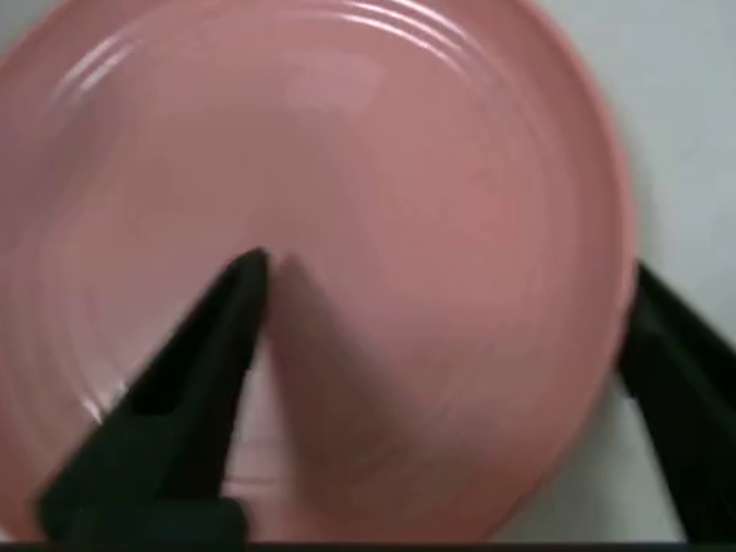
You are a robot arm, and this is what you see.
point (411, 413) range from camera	11.5 centimetres
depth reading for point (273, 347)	12.6 centimetres
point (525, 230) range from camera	12.0 centimetres
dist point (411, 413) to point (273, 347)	3.8 centimetres
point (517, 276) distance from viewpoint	11.8 centimetres
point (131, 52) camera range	14.7 centimetres
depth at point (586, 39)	13.4 centimetres
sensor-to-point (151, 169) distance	14.2 centimetres
